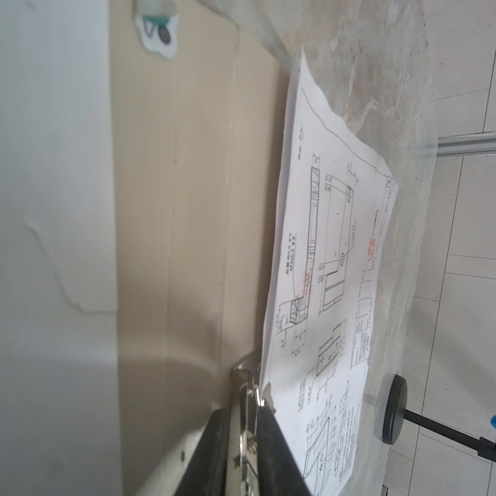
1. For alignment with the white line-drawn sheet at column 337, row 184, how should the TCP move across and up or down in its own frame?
Go 5.6 cm right and 5.4 cm up.
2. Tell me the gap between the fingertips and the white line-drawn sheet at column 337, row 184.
My estimate: 12.6 cm.
